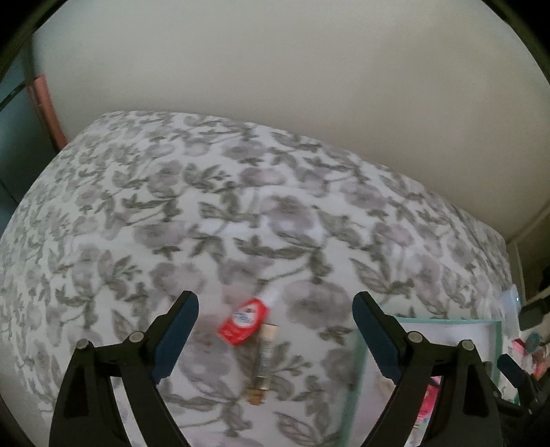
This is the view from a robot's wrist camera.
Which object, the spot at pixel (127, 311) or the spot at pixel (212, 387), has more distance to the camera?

I'd go with the spot at pixel (127, 311).

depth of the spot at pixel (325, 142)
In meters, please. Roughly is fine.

Roughly 0.36 m.

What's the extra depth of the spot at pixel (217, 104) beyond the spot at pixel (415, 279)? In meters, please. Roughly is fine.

0.16 m more distance.

